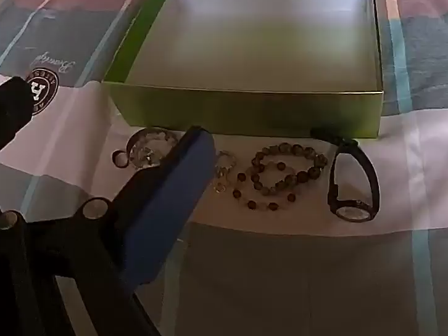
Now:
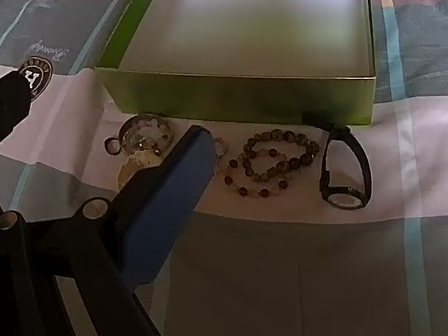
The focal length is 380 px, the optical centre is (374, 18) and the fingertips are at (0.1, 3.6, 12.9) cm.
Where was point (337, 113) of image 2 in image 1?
[344, 126]
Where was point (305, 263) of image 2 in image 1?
[314, 275]
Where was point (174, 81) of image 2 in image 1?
[182, 95]
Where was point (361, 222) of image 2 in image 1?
[370, 234]
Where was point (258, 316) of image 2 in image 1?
[268, 327]
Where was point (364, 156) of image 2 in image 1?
[371, 168]
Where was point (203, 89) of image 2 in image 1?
[211, 103]
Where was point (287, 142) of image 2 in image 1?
[295, 155]
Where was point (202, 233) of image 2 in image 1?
[212, 246]
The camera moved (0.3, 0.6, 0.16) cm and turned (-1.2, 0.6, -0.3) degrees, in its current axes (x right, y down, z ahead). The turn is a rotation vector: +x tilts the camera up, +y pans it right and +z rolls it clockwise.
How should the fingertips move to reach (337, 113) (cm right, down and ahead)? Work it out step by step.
In image 1: (344, 126)
Lens distortion: small
Corrected for the turn = (344, 126) rotated by (1.2, -0.6, 0.3) degrees = (340, 117)
Parallax in y = 117 - 113 = 4 px, too small to triangulate
Depth ≈ 34.7 cm
Right of the camera ≈ -3.5 cm
Down from the camera ≈ 8.9 cm
Offset = (right, down, depth) - fingertips = (-3.5, 8.9, 34.7) - (0.1, 3.6, 12.9) = (-3.6, 5.3, 21.8) cm
Is that point where the fingertips would close? no
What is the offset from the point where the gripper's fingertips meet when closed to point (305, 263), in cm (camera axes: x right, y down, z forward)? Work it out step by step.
In image 1: (314, 275)
Lens distortion: too large to triangulate
Depth ≈ 25.3 cm
Right of the camera ≈ -5.5 cm
Down from the camera ≈ 19.5 cm
Offset = (right, down, depth) - fingertips = (-5.5, 19.5, 25.3) - (0.1, 3.6, 12.9) = (-5.6, 15.9, 12.4) cm
Is that point where the fingertips would close? no
